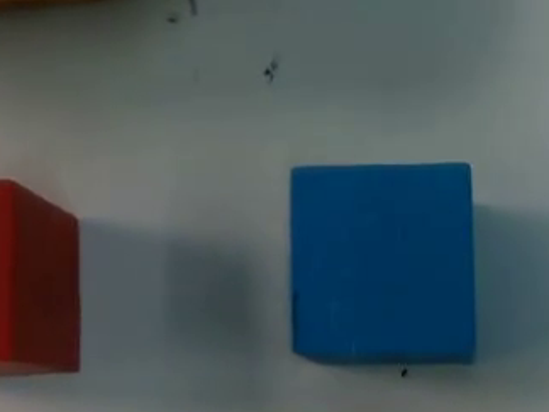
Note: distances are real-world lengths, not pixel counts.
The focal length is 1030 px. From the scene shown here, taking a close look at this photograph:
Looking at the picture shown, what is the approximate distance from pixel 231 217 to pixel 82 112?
0.06 meters

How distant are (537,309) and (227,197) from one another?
0.345 feet

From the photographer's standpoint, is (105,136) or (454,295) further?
(105,136)

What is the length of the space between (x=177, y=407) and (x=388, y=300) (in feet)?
0.30

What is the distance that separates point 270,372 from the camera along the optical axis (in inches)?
12.68

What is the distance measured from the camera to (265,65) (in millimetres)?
346

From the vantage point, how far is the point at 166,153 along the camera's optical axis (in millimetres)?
345

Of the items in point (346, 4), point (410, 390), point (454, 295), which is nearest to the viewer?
point (454, 295)

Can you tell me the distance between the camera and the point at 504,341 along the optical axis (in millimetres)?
312

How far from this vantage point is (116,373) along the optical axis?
13.02 inches

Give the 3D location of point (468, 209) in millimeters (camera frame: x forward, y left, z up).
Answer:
(273, -52, -1)

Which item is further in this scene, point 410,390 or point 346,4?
point 346,4

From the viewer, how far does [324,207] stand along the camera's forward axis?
28.0 cm

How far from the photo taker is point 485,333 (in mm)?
313

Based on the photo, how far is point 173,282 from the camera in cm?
33.4

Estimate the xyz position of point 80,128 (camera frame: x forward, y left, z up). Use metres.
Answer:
(0.352, 0.063, 0.025)

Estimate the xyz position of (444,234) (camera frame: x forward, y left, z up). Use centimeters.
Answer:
(27.2, -4.5, -0.7)

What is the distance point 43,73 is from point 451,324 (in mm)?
170

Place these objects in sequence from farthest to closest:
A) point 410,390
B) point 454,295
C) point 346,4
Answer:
point 346,4 → point 410,390 → point 454,295

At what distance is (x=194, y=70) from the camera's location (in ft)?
1.15

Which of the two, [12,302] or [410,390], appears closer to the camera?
[12,302]

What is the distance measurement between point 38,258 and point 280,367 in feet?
0.26
